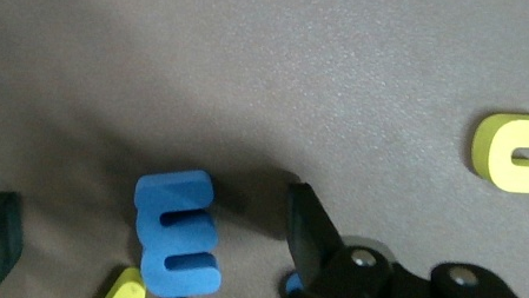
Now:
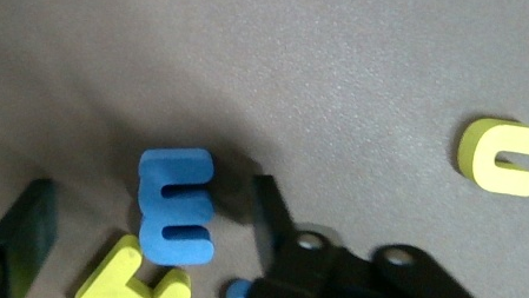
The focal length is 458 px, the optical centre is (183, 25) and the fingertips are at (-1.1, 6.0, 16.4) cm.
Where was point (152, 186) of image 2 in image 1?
[150, 214]
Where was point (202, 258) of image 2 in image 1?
[209, 287]
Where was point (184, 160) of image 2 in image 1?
[182, 185]
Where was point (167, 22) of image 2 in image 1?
[152, 41]
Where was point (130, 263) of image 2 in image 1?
out of view
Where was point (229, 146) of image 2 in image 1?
[229, 165]
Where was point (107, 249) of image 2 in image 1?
[109, 285]
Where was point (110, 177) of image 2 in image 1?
[105, 208]
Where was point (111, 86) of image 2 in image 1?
[99, 111]
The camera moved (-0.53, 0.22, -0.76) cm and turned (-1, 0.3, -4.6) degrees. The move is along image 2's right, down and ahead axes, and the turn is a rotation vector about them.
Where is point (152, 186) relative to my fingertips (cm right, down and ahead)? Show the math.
Same point in image 1: (150, 214)
Lens distortion: small
Without the rotation = (150, 214) rotated by (1, -0.3, 4.6) degrees = (133, 201)
Parallax in x = 133 − 152 = -19 px
Pixels from centre = 133 − 183 = -50 px
Depth = (focal length × move right − pixels from centre × move ahead) ÷ parallax = (458 × (-0.53) − (-50) × (-0.76)) ÷ (-19) = (-242.74 − 38) ÷ (-19) = -280.74 ÷ (-19) = 14.8 cm
Right of the camera = (x − centre x) × depth ÷ focal length = (152 − 183) × 14.8 ÷ 458 = -1.0 cm
Down from the camera = (y − centre y) × depth ÷ focal length = (186 − 25) × 14.8 ÷ 458 = 5.2 cm
From the fingertips = (right, down, depth) − fingertips = (-1.0, 5.2, 14.8) − (-1.1, 6.0, 16.4) = (0.1, -0.8, -1.6) cm
Between the fingers? yes
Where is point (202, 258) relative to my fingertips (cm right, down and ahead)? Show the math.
Same point in image 1: (209, 287)
Lens distortion: small
Without the rotation = (209, 287) rotated by (1, -0.3, 4.6) degrees = (186, 278)
Parallax in y = 278 − 258 = 20 px
Pixels from centre = 278 − 25 = 253 px
Depth = (focal length × move down − pixels from centre × move ahead) ÷ parallax = (458 × 0.22 − 253 × (-0.76)) ÷ 20 = (100.76 − (-192.28)) ÷ 20 = 293.04 ÷ 20 = 14.7 cm
Right of the camera = (x − centre x) × depth ÷ focal length = (202 − 183) × 14.7 ÷ 458 = 0.6 cm
Down from the camera = (y − centre y) × depth ÷ focal length = (258 − 25) × 14.7 ÷ 458 = 7.5 cm
From the fingertips = (right, down, depth) − fingertips = (0.6, 7.5, 14.7) − (-1.1, 6.0, 16.4) = (1.7, 1.5, -1.7) cm
Between the fingers? maybe
